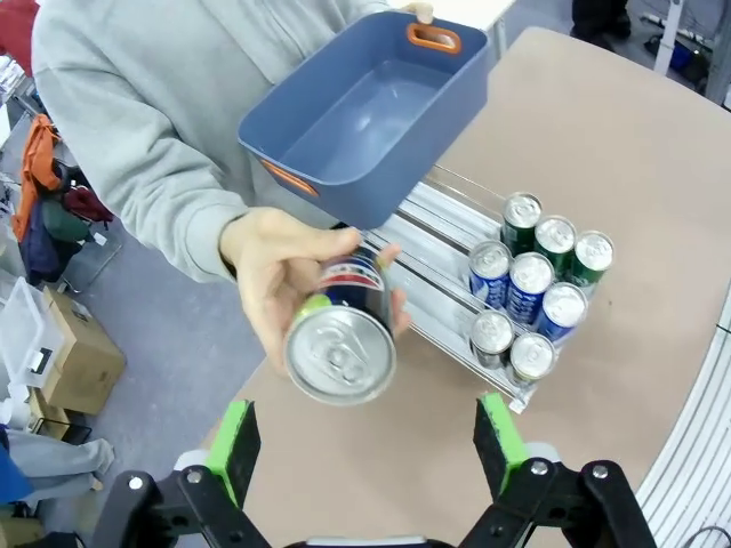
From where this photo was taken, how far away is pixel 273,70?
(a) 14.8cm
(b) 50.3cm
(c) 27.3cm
b
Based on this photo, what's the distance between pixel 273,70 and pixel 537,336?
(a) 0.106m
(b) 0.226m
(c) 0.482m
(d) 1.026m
c
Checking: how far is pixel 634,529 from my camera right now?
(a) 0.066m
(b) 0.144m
a
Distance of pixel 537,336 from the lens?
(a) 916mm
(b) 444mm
b
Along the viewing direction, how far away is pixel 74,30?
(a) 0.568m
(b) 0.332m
b
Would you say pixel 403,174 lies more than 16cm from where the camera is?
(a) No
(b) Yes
b
